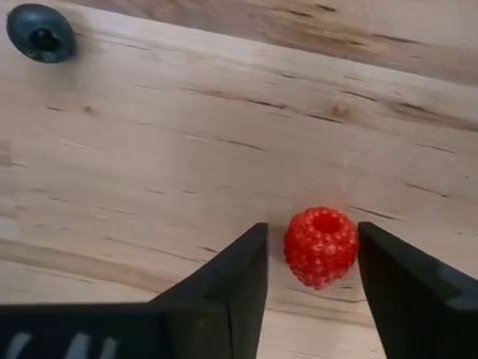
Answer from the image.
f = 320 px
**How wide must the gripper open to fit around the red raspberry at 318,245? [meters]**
approximately 0.023 meters

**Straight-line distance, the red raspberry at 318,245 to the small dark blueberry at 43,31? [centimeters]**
approximately 9.7 centimeters

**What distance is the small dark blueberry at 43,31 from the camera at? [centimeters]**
approximately 8.8 centimeters

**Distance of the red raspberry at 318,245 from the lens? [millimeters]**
approximately 95 millimeters

